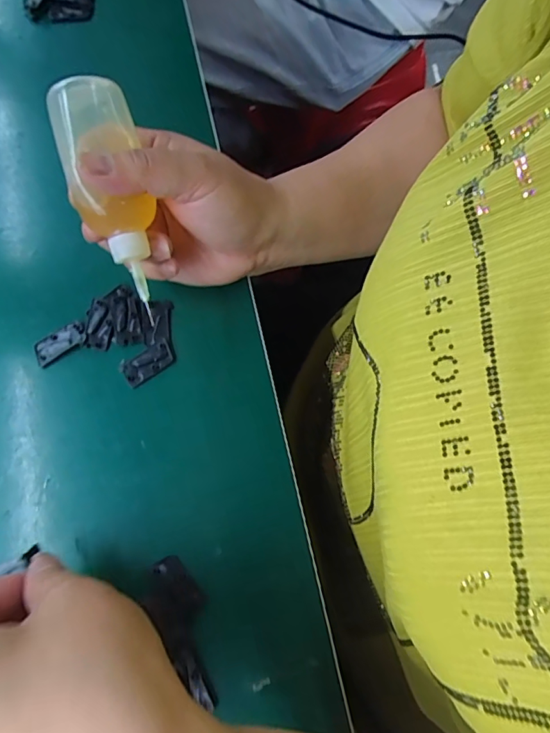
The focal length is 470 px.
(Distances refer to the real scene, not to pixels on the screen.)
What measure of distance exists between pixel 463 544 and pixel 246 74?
2.019 feet

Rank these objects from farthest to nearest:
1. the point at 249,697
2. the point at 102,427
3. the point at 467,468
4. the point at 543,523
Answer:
the point at 102,427
the point at 249,697
the point at 467,468
the point at 543,523

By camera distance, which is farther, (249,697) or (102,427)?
(102,427)

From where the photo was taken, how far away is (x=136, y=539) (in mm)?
272

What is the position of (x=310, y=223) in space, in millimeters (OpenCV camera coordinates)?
(23, -92, 303)

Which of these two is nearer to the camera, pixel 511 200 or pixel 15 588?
pixel 511 200

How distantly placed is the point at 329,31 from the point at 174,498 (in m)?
0.600

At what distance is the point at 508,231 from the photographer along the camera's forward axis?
0.186 metres

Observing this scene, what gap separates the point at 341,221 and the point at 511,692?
26.0cm

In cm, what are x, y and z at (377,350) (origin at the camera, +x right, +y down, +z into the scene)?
(4.8, -0.7, 21.9)

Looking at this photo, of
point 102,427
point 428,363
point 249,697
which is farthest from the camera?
point 102,427

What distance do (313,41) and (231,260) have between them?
0.473 metres

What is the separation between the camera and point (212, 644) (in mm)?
256

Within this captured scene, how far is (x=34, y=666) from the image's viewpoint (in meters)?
0.158

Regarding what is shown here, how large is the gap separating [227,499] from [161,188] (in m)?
0.178

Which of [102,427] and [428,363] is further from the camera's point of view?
[102,427]

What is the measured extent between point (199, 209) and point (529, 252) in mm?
162

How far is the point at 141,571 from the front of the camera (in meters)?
0.266

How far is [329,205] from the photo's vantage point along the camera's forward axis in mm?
307

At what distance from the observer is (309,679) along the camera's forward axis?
0.818 ft

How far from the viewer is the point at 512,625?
0.474 feet

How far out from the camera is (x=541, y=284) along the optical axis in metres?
0.176

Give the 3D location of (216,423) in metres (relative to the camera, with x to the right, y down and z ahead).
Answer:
(-0.036, 0.035, 0.292)
